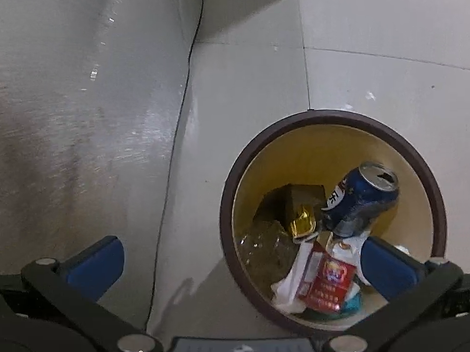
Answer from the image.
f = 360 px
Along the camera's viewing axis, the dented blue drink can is 15.9 in out.
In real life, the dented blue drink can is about 4.3 in long.
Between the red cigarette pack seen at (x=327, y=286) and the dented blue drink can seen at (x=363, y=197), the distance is 4.4 in.
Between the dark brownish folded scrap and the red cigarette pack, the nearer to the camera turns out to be the red cigarette pack.
